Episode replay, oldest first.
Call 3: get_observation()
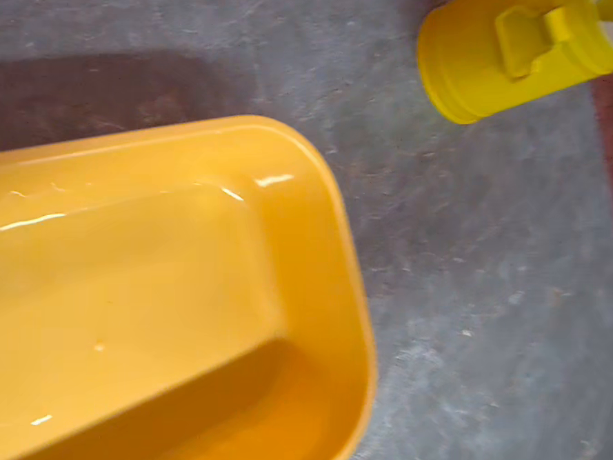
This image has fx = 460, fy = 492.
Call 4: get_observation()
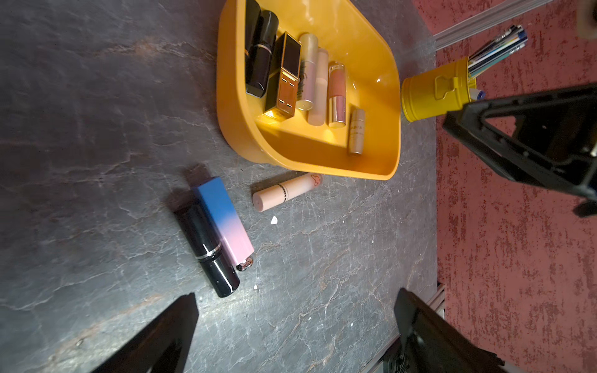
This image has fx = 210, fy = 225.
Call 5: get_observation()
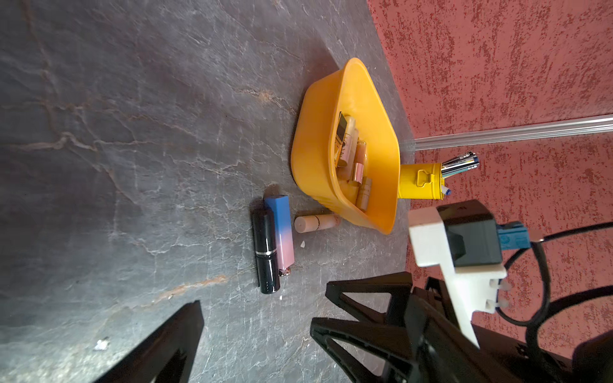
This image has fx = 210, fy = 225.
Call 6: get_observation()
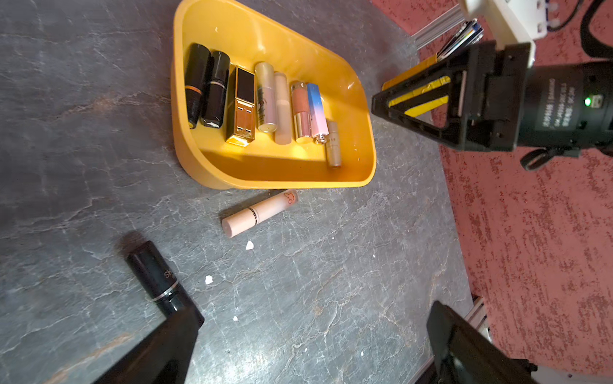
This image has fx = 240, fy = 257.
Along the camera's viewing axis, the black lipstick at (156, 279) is 18.7 centimetres out.
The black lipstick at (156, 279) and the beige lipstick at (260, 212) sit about 10.1 centimetres from each other.
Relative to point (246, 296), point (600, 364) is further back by 26.9 centimetres.
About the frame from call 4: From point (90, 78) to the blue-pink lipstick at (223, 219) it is 11.9 centimetres.
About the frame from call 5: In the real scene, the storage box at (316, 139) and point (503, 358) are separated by 21.0 centimetres, point to point.
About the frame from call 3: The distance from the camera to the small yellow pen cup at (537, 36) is 33.4 centimetres.
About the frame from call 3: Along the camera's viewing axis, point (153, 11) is 26.3 centimetres out.
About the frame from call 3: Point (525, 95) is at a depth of 37.3 centimetres.
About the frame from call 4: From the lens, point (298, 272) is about 24.7 centimetres away.
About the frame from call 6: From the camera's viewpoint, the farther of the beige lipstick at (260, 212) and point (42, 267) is the beige lipstick at (260, 212).
